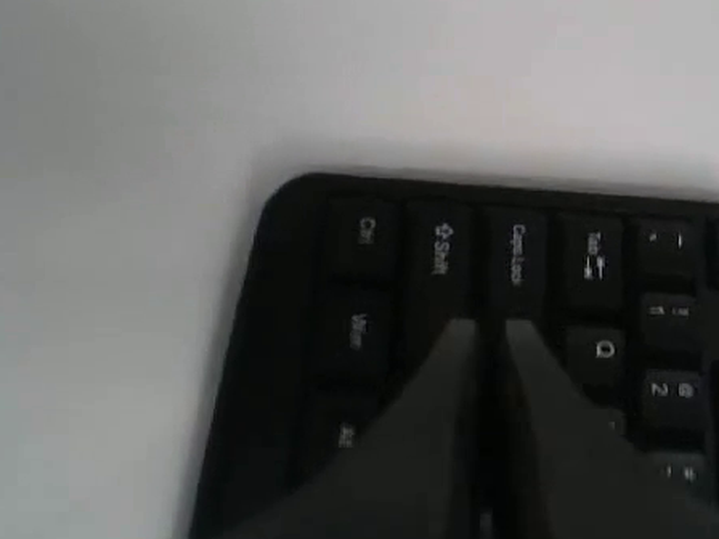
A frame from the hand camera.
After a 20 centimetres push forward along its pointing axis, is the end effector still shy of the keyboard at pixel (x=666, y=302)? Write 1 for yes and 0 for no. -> 0
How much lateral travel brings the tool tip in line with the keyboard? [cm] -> 4.5 centimetres right
